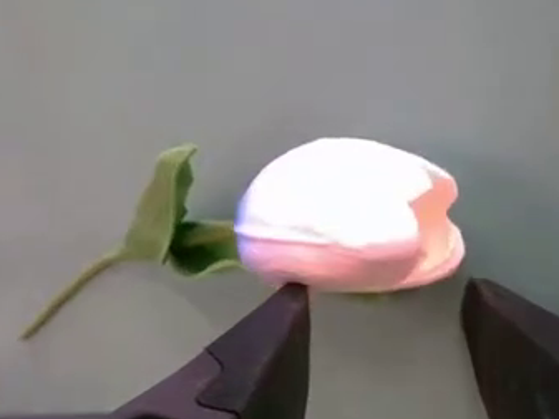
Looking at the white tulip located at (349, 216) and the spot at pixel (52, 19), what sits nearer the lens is the white tulip located at (349, 216).
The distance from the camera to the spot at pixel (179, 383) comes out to 2.6 inches.
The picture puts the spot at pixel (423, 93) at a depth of 4.3 inches.
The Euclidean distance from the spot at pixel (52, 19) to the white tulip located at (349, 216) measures 8.1 inches.
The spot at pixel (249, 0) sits 5.8 inches from the camera.
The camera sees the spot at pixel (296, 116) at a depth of 5.5 inches.
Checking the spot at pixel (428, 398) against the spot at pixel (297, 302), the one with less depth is the spot at pixel (297, 302).
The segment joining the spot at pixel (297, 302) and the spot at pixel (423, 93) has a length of 2.0 inches.
